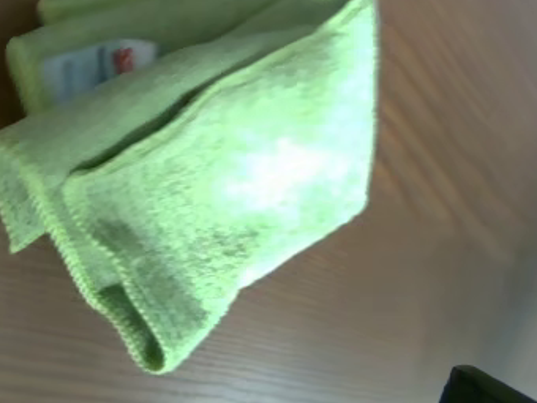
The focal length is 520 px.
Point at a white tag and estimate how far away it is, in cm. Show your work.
Pixel: (78, 70)
Edges: (48, 83), (147, 41)
Size in the image = √((147 - 48)² + (83 - 41)²) = 108 px
Real size ≈ 3.5 cm
Distance from the camera = focal length · real size / size in the image = 520 · 3.5 / 108 = 16.9 cm
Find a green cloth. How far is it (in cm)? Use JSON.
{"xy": [190, 169], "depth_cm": 18.6}
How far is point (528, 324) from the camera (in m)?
0.58
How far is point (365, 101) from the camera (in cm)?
21.2
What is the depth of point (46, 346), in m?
0.21
